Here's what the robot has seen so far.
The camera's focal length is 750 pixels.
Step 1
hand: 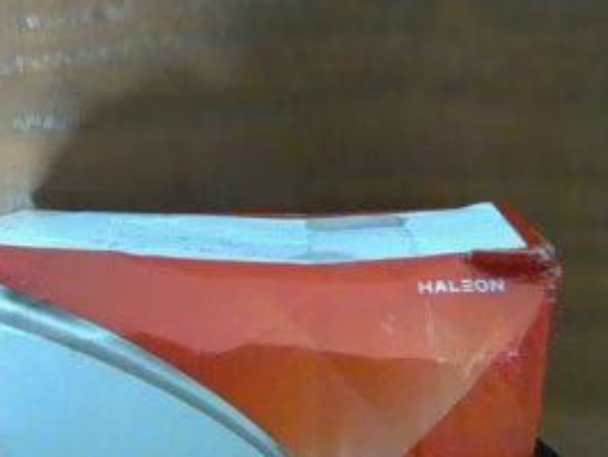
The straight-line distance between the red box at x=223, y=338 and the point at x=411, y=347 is 1.9 centimeters.
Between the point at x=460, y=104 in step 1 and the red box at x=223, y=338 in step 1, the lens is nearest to the red box at x=223, y=338 in step 1.
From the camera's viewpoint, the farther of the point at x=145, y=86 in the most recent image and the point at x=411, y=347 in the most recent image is the point at x=145, y=86 in the most recent image.
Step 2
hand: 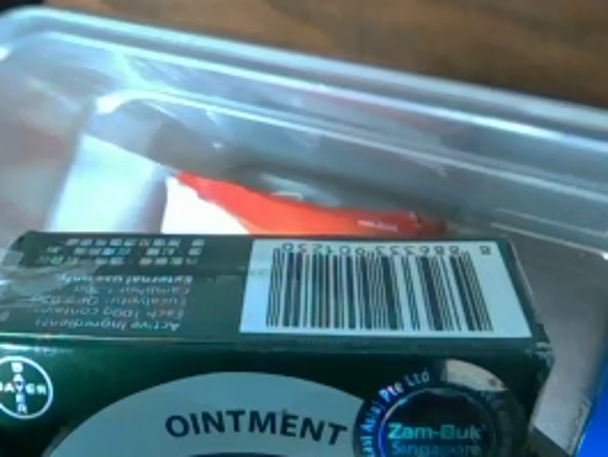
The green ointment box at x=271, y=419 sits 7.6 centimeters from the camera.
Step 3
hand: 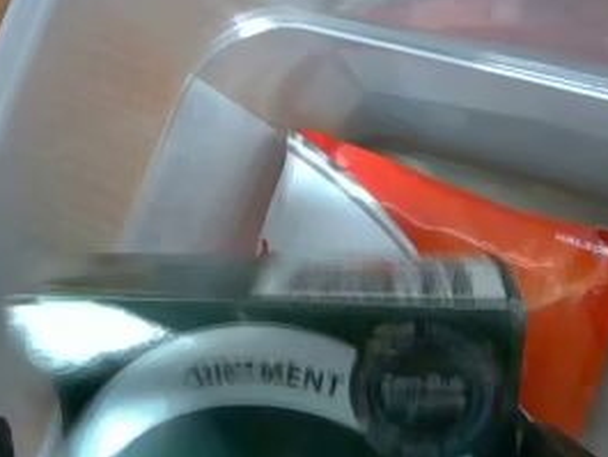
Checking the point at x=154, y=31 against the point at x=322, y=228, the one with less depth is the point at x=154, y=31.
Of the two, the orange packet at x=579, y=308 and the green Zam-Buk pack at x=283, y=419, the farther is the orange packet.
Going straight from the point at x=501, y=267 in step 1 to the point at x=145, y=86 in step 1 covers 5.8 centimeters.
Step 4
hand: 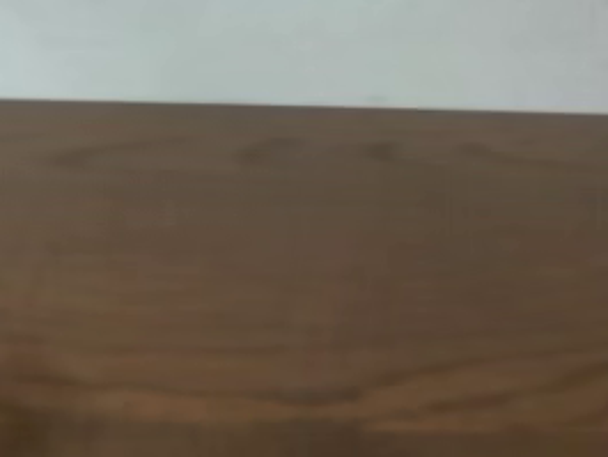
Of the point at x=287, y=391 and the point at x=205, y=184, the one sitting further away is the point at x=205, y=184.
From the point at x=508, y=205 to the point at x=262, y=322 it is 20.4 centimeters.
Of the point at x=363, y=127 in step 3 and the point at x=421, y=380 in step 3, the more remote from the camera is the point at x=363, y=127 in step 3.
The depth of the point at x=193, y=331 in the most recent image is 37.3 centimeters.
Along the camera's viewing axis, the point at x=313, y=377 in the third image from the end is 7.4 centimeters out.
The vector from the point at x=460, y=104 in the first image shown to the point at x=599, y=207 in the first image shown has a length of 2.5 centimeters.
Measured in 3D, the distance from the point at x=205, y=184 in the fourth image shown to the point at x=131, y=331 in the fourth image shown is 15.5 centimeters.
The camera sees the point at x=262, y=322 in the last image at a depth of 38.3 centimeters.
